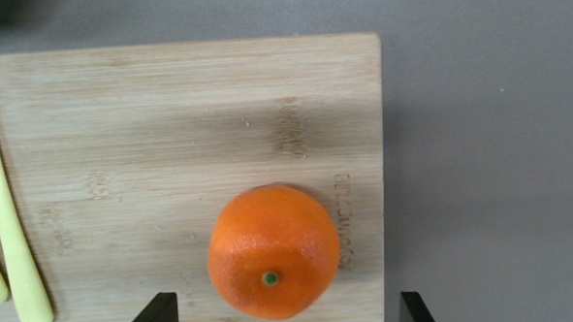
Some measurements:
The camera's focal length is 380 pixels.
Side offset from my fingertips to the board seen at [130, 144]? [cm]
Estimate: 10 cm left.
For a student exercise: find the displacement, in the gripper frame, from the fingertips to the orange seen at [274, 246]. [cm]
1 cm left, 2 cm up and 3 cm forward to reach the orange seen at [274, 246].
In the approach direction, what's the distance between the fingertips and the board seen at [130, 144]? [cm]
Roughly 7 cm ahead of the tips.
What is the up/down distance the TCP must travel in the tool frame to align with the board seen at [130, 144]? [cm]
Around 7 cm up, I think.
